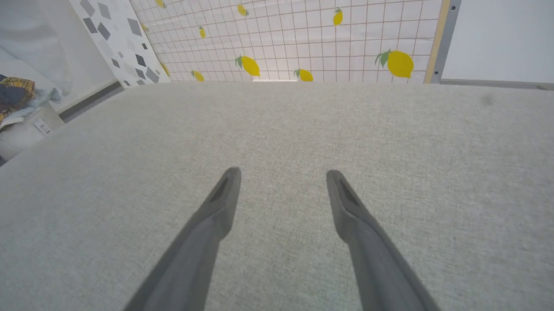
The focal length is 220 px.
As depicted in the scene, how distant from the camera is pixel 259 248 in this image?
15.4 cm

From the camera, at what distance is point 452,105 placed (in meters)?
0.25

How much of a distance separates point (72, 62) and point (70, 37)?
7.05 inches

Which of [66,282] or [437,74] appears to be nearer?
[66,282]

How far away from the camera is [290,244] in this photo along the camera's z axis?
0.496 feet

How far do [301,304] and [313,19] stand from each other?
849 mm

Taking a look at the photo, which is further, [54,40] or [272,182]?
[54,40]

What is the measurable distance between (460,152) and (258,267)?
7.55 inches

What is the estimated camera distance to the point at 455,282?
118mm

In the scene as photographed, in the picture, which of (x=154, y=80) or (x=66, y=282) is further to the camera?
(x=154, y=80)

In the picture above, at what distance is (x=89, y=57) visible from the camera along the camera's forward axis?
1663 millimetres

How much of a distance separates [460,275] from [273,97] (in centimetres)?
28.6

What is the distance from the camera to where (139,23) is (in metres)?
1.08

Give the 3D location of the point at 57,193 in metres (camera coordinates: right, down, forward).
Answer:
(-0.265, 0.046, 0.250)

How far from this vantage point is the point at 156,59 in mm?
1207

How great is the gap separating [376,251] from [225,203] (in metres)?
0.05

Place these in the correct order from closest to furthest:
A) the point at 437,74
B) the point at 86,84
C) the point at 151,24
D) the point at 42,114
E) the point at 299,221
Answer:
the point at 299,221
the point at 437,74
the point at 151,24
the point at 42,114
the point at 86,84

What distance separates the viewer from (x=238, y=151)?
0.784 ft

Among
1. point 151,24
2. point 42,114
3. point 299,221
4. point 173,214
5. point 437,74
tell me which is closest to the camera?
point 299,221

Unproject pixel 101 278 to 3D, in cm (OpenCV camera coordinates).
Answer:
(-13.4, 9.4, 16.0)

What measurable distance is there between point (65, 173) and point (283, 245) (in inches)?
12.64

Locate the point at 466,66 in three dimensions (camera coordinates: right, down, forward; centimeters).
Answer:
(71.5, -33.7, 79.8)

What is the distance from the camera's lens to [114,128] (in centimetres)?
35.5
